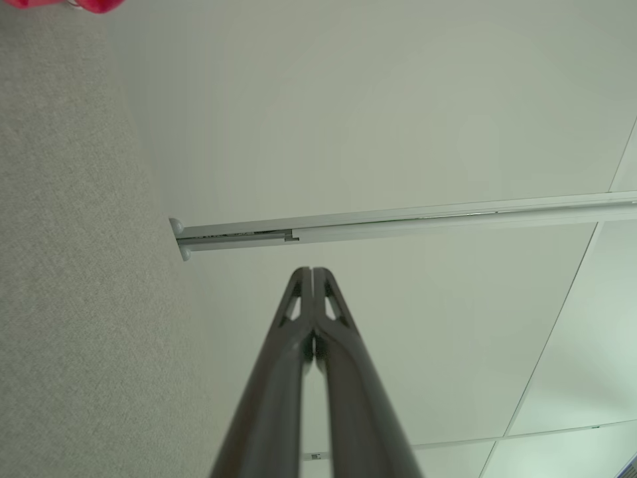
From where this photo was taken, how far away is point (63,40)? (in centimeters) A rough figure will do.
21 centimeters.
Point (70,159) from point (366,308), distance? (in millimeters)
750 millimeters.
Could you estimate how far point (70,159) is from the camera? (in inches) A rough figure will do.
8 inches.
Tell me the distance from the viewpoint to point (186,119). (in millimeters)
614 millimeters.
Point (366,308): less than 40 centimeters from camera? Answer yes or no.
No.
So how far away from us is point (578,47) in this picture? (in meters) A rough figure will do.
0.55 meters.
